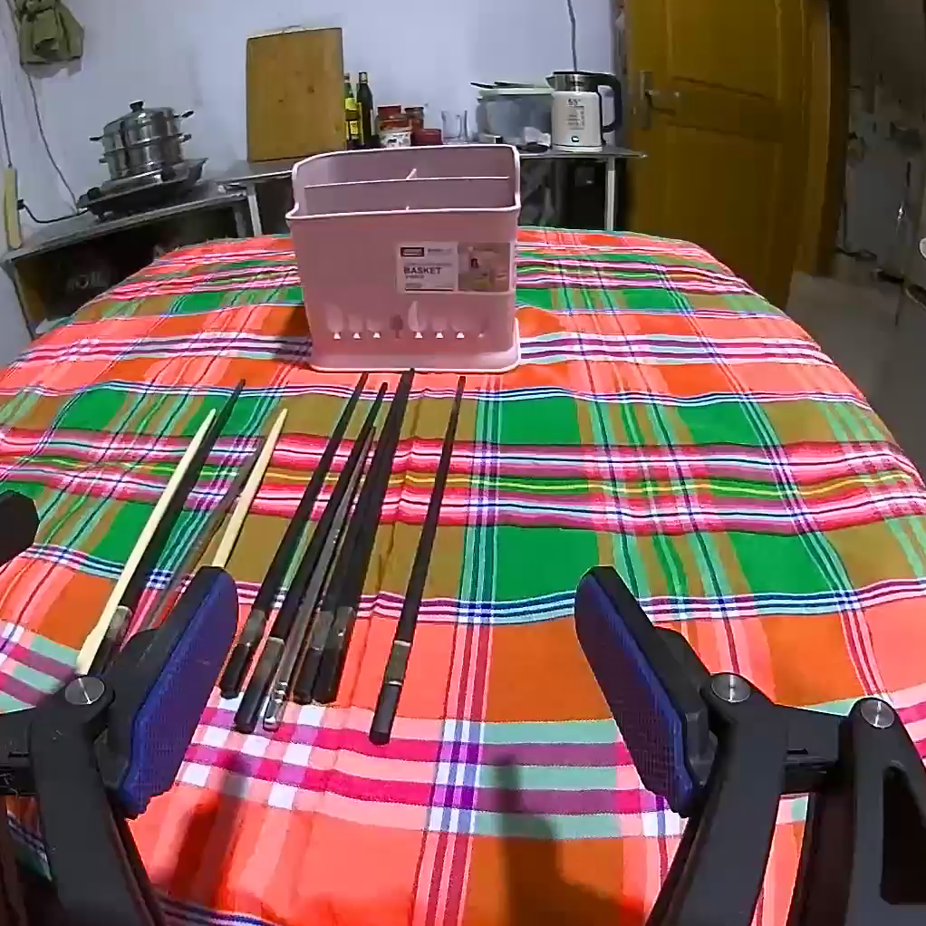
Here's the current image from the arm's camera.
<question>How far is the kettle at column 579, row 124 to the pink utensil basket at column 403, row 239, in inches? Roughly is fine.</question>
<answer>Somewhere around 52 in.</answer>
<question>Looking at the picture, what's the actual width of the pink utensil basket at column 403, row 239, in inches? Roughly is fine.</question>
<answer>About 5 in across.</answer>
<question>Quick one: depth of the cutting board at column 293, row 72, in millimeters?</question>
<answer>Somewhere near 1488 mm.</answer>
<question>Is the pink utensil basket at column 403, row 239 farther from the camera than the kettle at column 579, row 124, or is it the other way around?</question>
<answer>The kettle is further away.</answer>
